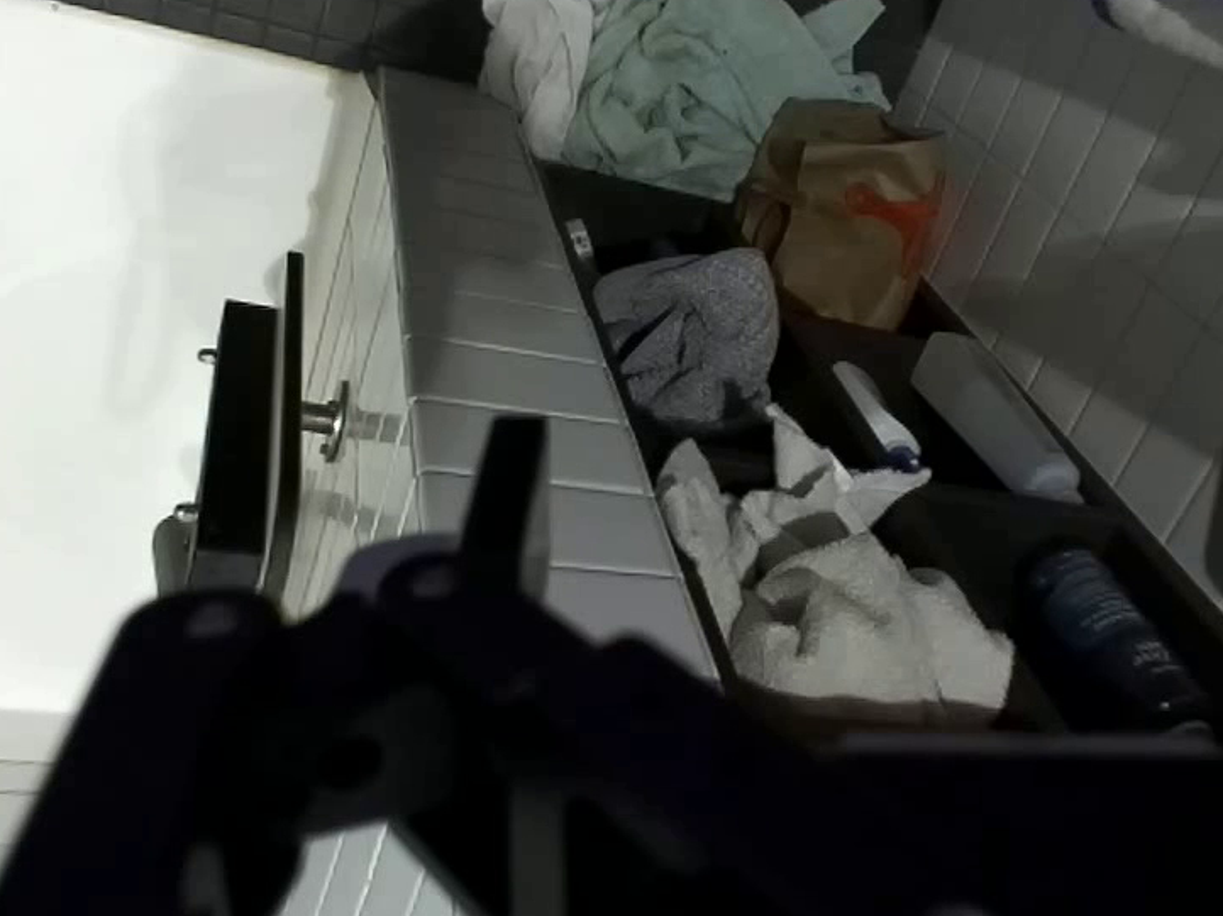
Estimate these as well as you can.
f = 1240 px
1. Ignore everything else; how wide is the brown paper bag at 841,190?
A) 0.7 feet B) 1.1 feet
A
2. I want to know how far the brown paper bag at 841,190 is from the camera.
A) 2.7 feet B) 5.9 feet C) 4.0 feet D) 1.8 feet
C
3. Compare the depth of the grey cloth at 691,303 and the white cloth at 541,7; which is closer to the camera?
A) the white cloth B) the grey cloth
B
